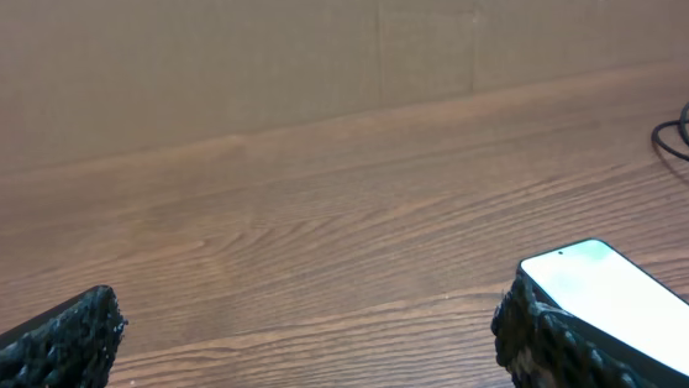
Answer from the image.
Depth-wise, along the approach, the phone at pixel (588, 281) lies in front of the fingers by 15.0cm.
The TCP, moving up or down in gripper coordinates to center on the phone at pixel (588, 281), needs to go 12.8cm down.
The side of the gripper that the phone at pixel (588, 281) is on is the right.
